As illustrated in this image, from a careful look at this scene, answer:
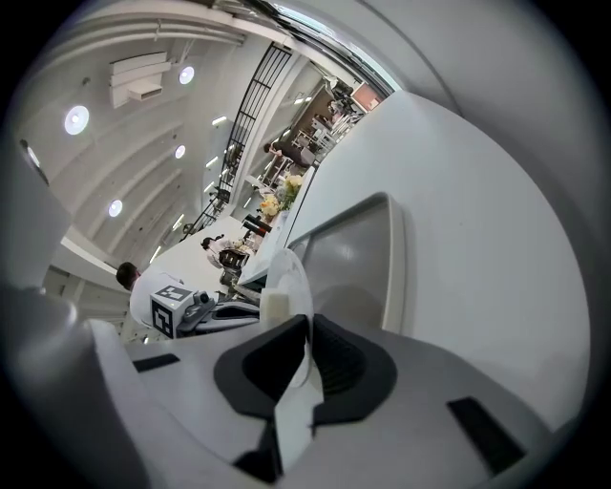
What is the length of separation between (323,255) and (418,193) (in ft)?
0.611

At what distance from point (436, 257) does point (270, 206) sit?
994 mm

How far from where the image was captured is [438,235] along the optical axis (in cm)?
11.6

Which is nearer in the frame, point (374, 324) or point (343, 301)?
point (374, 324)

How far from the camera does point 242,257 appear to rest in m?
2.040

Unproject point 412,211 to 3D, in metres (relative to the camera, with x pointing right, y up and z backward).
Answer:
(0.132, 0.041, -0.155)

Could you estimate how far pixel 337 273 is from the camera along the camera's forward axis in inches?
8.46

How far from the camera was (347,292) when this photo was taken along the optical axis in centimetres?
18.1

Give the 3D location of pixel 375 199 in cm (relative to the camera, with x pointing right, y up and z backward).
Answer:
(9.7, 6.4, -19.0)

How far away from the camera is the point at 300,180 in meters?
0.855

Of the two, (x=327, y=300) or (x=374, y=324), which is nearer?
(x=374, y=324)

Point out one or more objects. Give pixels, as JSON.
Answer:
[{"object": "plate", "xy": [293, 278]}]

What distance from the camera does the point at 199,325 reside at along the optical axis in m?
0.168

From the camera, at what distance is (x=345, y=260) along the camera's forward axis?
0.213m

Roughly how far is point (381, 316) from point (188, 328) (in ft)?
0.838

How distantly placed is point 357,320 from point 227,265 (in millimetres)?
2137

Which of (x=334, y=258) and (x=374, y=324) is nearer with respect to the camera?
(x=374, y=324)

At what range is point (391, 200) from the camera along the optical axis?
16.1 centimetres
